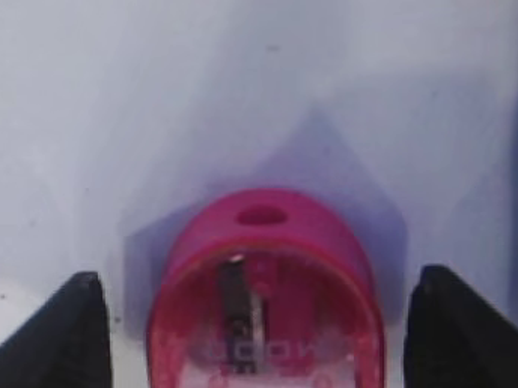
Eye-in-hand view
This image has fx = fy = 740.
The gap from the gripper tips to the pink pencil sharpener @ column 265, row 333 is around 1.0 centimeters.
